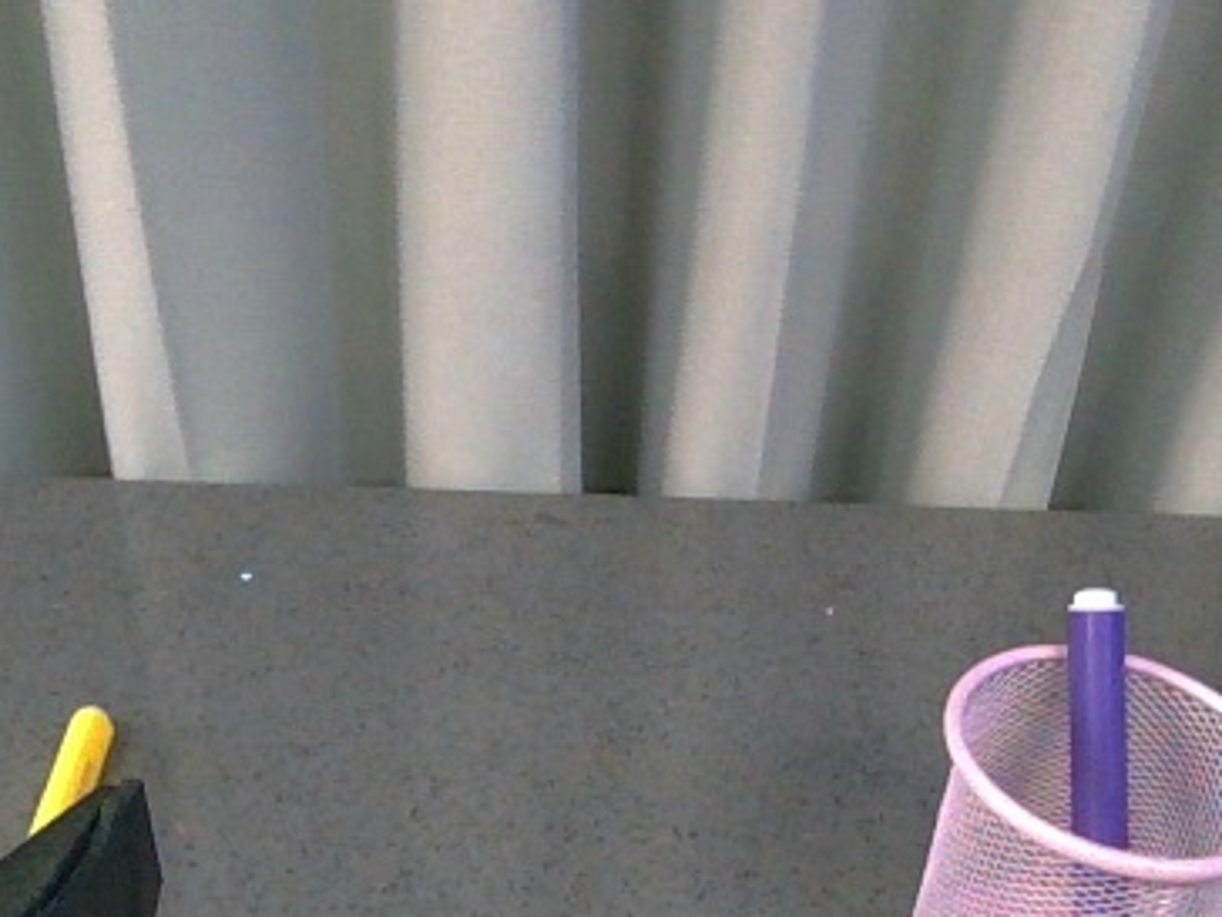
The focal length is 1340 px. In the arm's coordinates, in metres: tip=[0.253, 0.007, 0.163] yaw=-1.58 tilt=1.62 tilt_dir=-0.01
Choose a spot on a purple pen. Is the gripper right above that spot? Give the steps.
Purple pen: pixel (1092, 619)
Where the gripper would land: below the image
Error right in the image ≈ 0.142 m
Error up in the image ≈ 0.241 m
Image right, in the arm's axes = (cos(yaw), sin(yaw)) = (cos(-1.58), sin(-1.58)) = (-0.009, -1.000)
Image up, in the arm's axes = (-sin(yaw), cos(yaw)) = (1.000, -0.009)
Move = error right · image right + error up · image up = 0.142 · (-0.009, -1.000) + 0.241 · (1.000, -0.009) = (0.240, -0.144) m
Goal = tip + move = (0.253, 0.007) + (0.240, -0.144) = (0.493, -0.137) m
Distance to move = √(0.240² + (-0.144)²) = 0.280 m
Lined up (within 0.02 m)? 0.280 ≥ 0.02, so no
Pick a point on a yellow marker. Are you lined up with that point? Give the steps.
Yellow marker: pixel (85, 740)
Where the gripper would land: below the image
Error right in the image ≈ -0.169 m
Error up in the image ≈ 0.305 m
Image right, in the arm's axes = (cos(yaw), sin(yaw)) = (cos(-1.58), sin(-1.58)) = (-0.009, -1.000)
Image up, in the arm's axes = (-sin(yaw), cos(yaw)) = (1.000, -0.009)
Move = error right · image right + error up · image up = -0.169 · (-0.009, -1.000) + 0.305 · (1.000, -0.009) = (0.307, 0.166) m
Goal = tip + move = (0.253, 0.007) + (0.307, 0.166) = (0.560, 0.173) m
Distance to move = √(0.307² + 0.166²) = 0.349 m
Lined up (within 0.02 m)? 0.349 ≥ 0.02, so no
